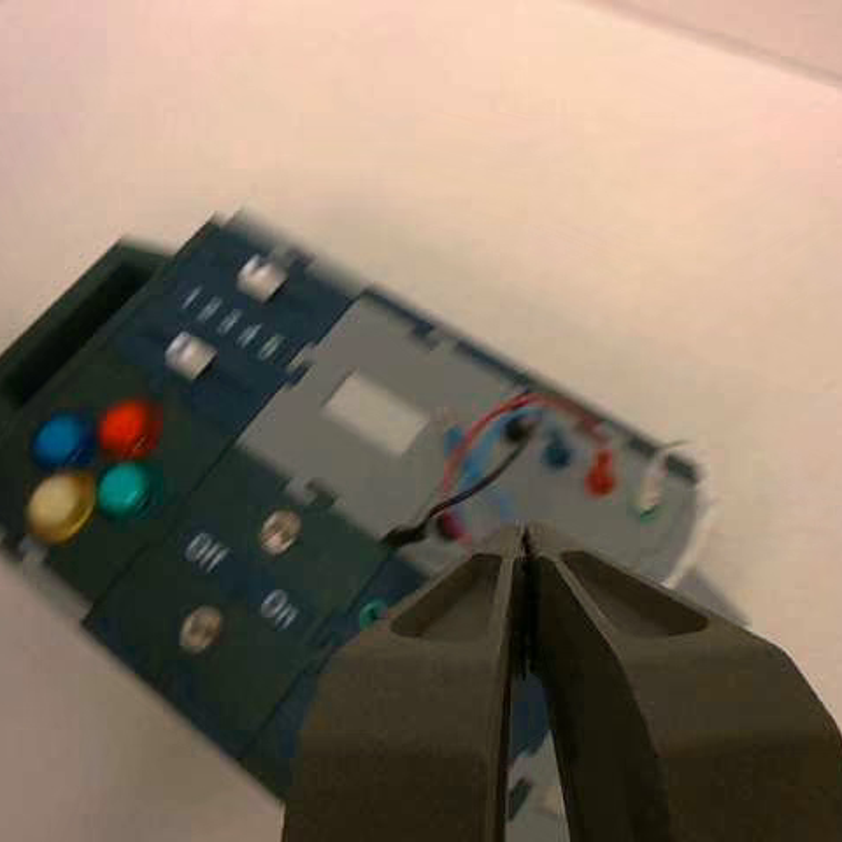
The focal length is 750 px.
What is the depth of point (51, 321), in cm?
40.5
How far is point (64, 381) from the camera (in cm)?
38.7
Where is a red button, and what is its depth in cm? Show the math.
Location: (130, 427)
Edges: (97, 429), (160, 429)
Apparent size = 160 - 97 = 63 px
Real size ~ 2.9 cm
Distance from the camera = focal length * real size / apparent size = 750 * 2.9 / 63 = 34.5 cm
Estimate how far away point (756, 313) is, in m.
0.476
